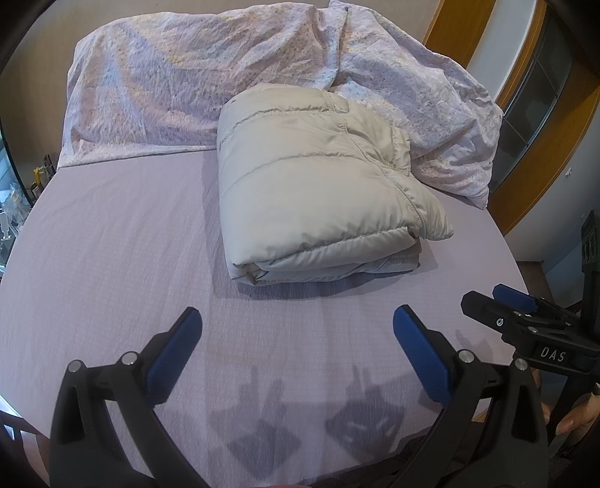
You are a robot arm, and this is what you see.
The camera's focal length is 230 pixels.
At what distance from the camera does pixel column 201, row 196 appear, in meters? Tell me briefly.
Roughly 0.309 m.
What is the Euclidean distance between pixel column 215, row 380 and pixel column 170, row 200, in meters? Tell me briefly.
About 0.244 m apart.
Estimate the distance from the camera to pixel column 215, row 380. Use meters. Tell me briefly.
Roughly 0.182 m.
